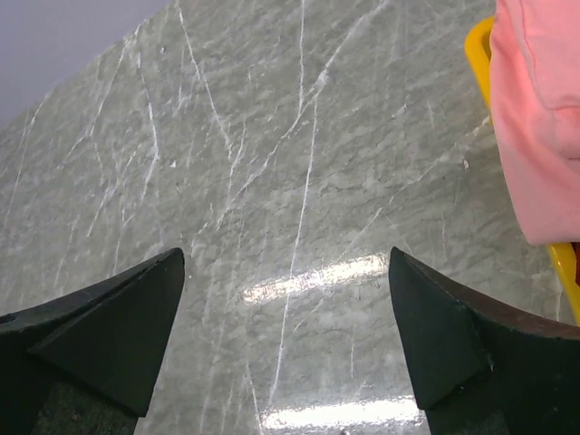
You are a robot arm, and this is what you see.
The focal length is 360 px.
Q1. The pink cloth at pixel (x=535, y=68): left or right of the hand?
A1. Right

